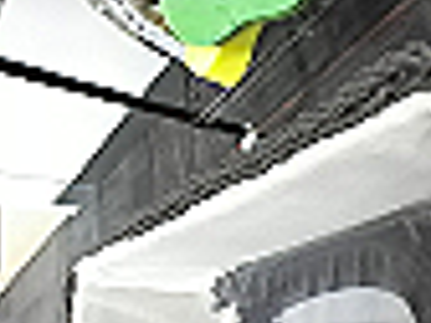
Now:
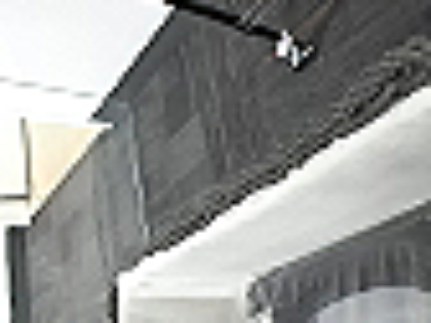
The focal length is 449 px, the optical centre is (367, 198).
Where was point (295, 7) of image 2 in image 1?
[263, 99]
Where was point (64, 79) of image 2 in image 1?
[24, 165]
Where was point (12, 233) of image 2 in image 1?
out of view
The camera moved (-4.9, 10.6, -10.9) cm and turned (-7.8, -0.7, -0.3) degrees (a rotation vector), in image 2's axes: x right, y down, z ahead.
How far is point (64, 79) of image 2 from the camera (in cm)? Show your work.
In image 1: (24, 165)
Lens distortion: small
Without the rotation = (24, 165) rotated by (7.8, 0.7, 0.3) degrees = (26, 101)
Parallax in x = 26 - 64 = -38 px
Pixels from centre = 26 - 367 = -341 px
Depth = (focal length * move right - pixels from centre * move ahead) / parallax = (449 * (-4.9) - (-341) * (-10.9)) / (-38) = (-2200.1 - 3716.9) / (-38) = -5917 / (-38) = 155.7 cm
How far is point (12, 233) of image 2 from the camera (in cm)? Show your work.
In image 1: out of view, so can't triangulate
Depth by eye: about 269.3 cm
